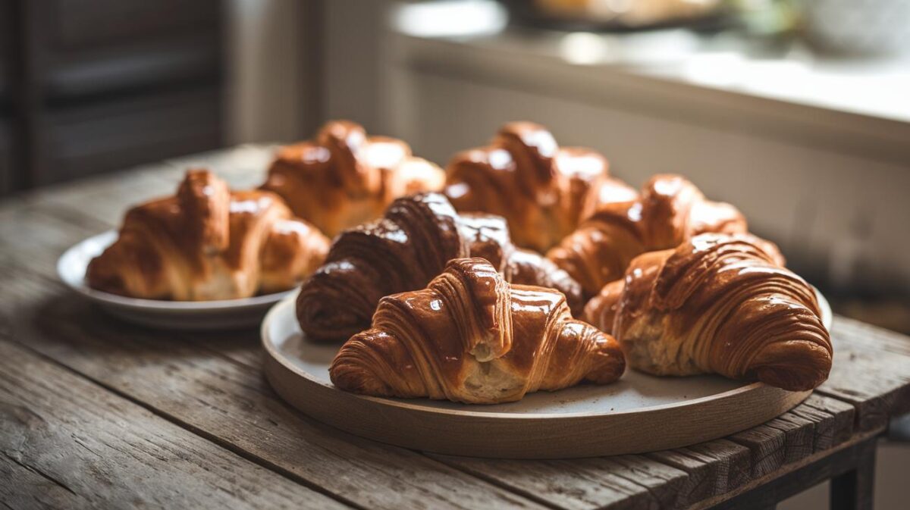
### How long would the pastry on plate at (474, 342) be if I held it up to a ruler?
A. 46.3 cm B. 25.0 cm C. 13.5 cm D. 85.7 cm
C

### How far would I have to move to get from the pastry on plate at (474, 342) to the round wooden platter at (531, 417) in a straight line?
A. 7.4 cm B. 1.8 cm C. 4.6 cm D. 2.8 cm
C

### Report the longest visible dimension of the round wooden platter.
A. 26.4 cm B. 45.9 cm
A

